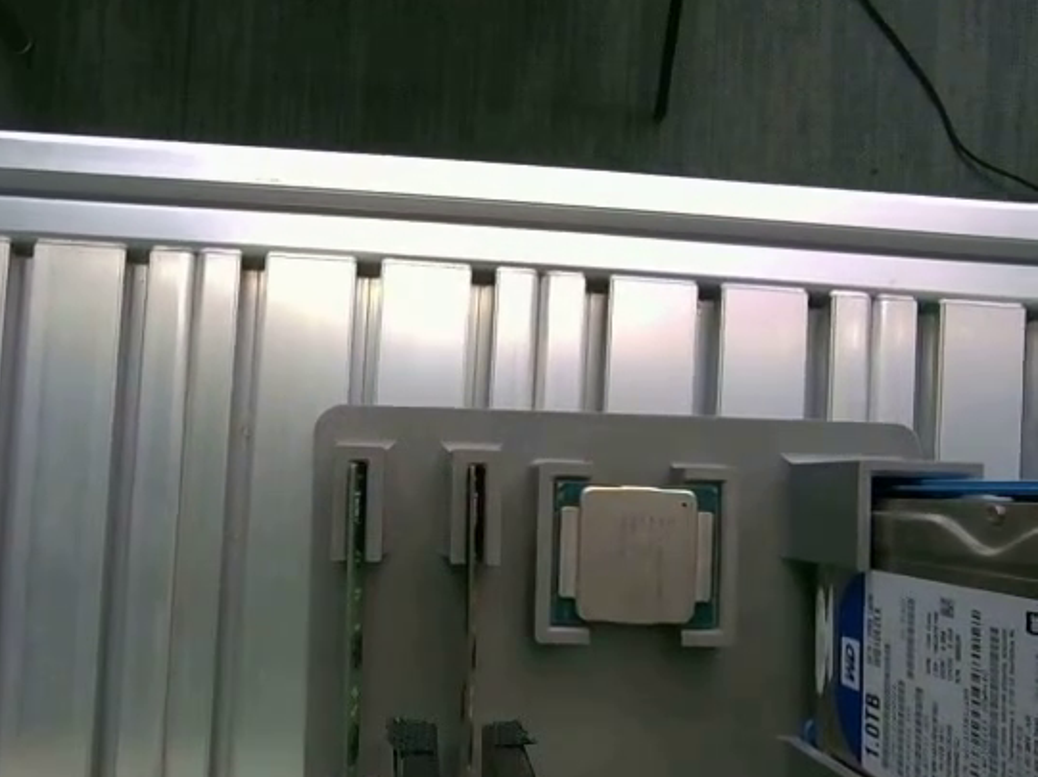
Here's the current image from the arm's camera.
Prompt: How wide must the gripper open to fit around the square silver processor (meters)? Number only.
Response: 0.038

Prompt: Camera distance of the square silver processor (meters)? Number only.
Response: 0.239

